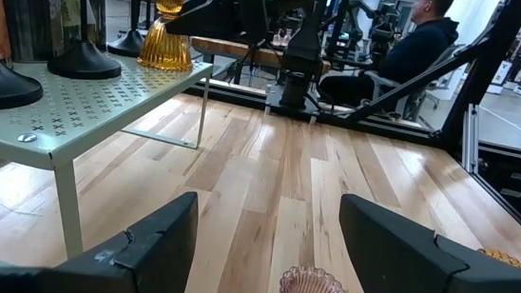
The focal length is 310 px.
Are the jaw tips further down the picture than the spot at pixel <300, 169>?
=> Yes
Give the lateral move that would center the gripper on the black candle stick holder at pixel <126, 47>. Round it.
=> 17 centimetres to the left
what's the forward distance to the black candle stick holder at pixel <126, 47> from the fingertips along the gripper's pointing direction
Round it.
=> About 35 centimetres
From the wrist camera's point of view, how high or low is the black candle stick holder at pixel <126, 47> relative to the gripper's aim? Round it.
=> 6 centimetres up
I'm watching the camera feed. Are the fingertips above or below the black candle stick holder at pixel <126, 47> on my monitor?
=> Below
